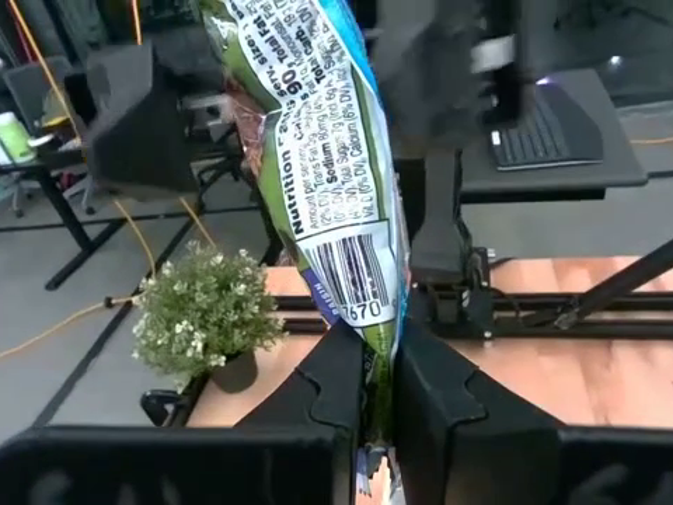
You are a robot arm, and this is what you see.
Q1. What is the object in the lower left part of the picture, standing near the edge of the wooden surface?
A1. It is a bushy potted plant with small white flowers.

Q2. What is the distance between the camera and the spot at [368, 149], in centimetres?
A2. 9.9 cm

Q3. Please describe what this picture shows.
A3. A dark gripper holds a colorful snack wrapper upright above a wooden surface, with a potted plant, desks and a keyboard in the surrounding room.

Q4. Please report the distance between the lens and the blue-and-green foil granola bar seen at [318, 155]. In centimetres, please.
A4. 10.0 cm

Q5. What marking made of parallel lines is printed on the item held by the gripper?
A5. A black-and-white barcode

